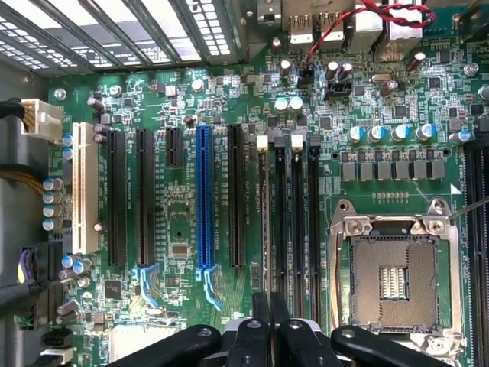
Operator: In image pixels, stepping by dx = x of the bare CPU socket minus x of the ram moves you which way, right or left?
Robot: right
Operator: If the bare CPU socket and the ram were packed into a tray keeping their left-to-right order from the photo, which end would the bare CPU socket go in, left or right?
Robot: right
